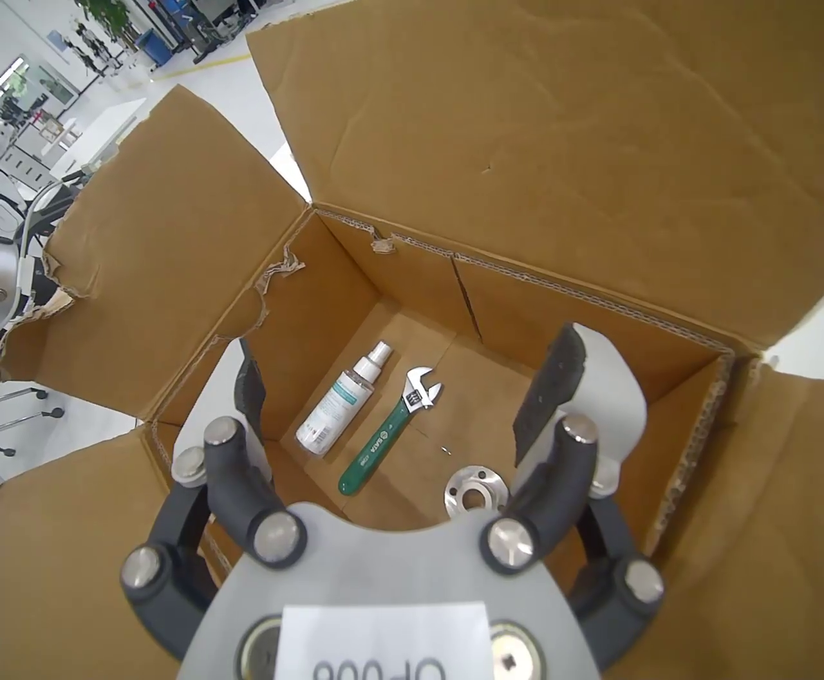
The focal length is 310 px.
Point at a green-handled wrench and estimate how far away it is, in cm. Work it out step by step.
Pixel: (387, 437)
Edges: (352, 495), (433, 369)
Span in pixels = √((433 − 352)² + (495 − 369)²) = 150 px
Physical span ≈ 15.2 cm
Depth = focal length × physical span / span in pixels = 310 × 15.2 / 150 = 31.4 cm
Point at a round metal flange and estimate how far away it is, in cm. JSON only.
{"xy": [472, 492], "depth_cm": 26.0}
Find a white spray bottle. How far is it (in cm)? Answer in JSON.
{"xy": [346, 398], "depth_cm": 31.8}
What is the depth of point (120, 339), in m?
0.215
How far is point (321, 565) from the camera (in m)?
0.054
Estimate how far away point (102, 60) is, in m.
4.011
